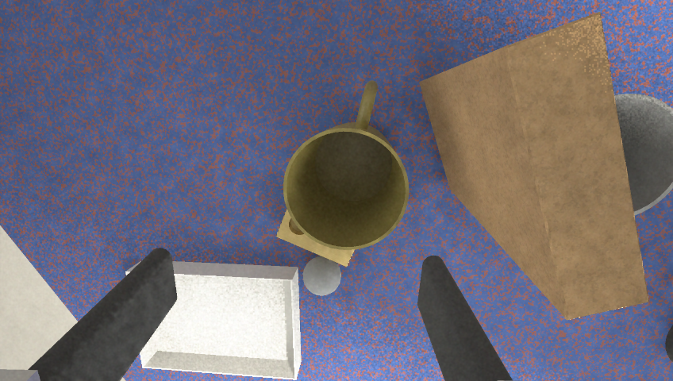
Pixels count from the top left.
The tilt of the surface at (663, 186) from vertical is 3°.
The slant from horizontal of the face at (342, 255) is 0°.
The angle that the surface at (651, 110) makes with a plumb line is 3°.
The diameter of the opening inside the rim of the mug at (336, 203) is 0.088 m.
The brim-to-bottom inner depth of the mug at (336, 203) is 0.116 m.
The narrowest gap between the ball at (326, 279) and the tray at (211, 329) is 0.011 m.
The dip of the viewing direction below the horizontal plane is 74°.
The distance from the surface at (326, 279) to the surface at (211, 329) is 0.190 m.
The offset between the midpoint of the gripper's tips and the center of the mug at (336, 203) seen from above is 0.010 m.
